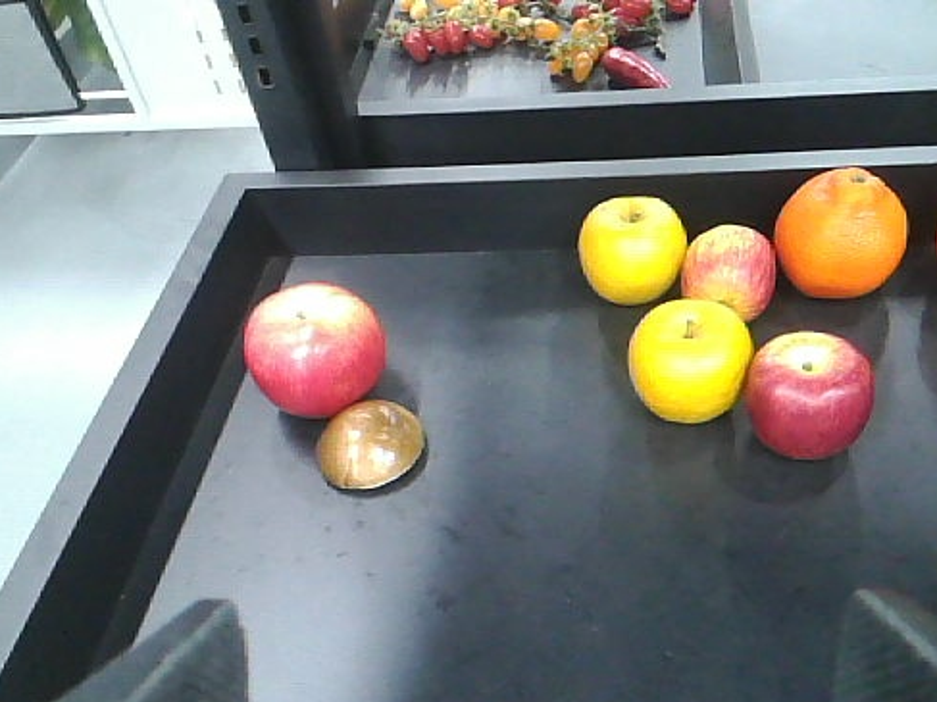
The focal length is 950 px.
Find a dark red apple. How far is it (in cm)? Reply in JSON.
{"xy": [312, 337], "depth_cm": 62.0}
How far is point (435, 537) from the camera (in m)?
0.59
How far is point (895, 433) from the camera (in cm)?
62.2
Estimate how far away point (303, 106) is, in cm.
74.8
